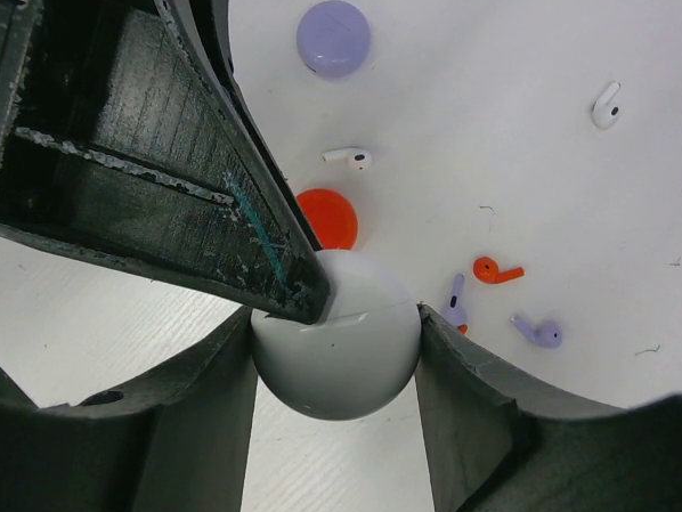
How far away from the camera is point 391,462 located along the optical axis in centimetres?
28.2

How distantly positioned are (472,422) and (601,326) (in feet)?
0.80

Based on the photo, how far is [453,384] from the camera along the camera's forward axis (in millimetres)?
98

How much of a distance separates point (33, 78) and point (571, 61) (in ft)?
1.02

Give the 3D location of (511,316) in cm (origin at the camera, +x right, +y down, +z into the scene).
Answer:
(11.0, 3.9, 28.5)

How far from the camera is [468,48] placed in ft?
0.99

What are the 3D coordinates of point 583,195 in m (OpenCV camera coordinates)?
(0.158, -0.039, 0.288)

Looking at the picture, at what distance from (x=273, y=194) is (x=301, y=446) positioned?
22.6cm

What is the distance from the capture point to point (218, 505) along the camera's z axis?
9.5 cm

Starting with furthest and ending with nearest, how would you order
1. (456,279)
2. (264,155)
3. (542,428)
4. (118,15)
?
(456,279) → (264,155) → (118,15) → (542,428)

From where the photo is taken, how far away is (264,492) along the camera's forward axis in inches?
11.27

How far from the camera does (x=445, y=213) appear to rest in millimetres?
293

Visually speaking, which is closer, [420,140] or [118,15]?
[118,15]

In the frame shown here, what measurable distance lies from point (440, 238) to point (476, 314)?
0.05 metres

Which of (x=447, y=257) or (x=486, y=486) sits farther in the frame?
(x=447, y=257)

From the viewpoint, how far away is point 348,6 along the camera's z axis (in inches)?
11.45

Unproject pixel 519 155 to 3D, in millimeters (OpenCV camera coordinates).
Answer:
(118, -66, 293)

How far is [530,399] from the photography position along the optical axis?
0.07 meters

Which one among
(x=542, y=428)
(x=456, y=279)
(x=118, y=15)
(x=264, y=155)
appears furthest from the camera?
(x=456, y=279)

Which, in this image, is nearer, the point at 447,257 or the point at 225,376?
the point at 225,376

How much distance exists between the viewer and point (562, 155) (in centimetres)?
29.1

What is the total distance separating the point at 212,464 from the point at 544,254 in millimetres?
256

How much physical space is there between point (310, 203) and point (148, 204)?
0.18 metres
